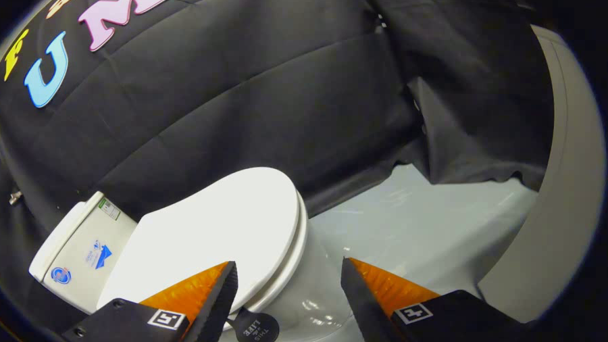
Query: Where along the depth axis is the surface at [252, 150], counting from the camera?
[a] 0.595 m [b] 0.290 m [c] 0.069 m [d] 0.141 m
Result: a
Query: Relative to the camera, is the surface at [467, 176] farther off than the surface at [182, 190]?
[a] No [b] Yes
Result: a
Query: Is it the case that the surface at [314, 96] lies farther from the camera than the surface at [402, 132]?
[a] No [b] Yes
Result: a
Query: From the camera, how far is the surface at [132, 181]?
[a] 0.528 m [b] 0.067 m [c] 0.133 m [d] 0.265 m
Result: a
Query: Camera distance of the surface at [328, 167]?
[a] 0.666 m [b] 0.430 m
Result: a
